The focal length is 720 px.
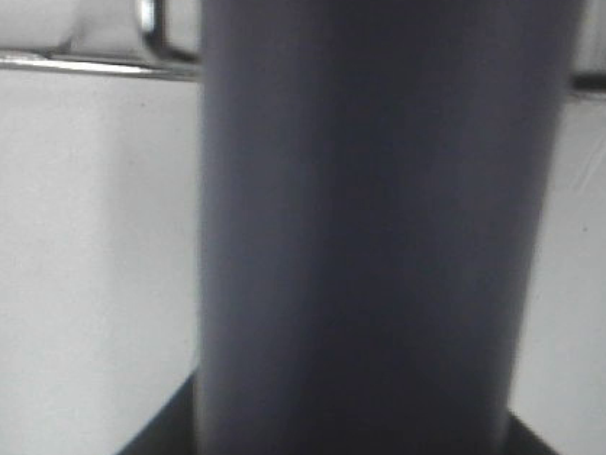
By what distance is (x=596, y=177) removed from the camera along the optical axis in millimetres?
165

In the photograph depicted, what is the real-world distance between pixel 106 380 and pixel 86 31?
82 millimetres

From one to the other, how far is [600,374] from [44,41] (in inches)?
5.94

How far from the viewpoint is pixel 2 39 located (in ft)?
0.51

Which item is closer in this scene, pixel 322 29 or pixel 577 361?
pixel 322 29

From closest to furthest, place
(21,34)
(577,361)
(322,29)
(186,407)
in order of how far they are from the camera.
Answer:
(322,29)
(186,407)
(21,34)
(577,361)

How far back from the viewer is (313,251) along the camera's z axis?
69 mm

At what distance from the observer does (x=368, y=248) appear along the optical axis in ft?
0.22

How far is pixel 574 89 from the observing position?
0.16 metres

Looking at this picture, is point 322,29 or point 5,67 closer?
point 322,29

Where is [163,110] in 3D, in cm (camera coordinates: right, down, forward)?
(-3.1, -2.6, 16.0)

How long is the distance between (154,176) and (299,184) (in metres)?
0.10

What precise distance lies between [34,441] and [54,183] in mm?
65

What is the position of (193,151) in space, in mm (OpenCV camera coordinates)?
(-24, -17, 162)

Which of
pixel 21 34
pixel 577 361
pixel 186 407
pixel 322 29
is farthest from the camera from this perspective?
pixel 577 361

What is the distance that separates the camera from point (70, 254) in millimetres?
169

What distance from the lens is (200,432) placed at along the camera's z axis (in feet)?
0.29

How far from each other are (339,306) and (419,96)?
2.1 centimetres

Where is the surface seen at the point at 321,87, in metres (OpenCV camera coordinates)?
(0.002, -0.013, 0.065)

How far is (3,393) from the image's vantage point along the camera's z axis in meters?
0.18

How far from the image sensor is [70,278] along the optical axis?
171 mm

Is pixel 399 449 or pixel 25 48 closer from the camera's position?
pixel 399 449

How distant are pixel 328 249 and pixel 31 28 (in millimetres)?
114
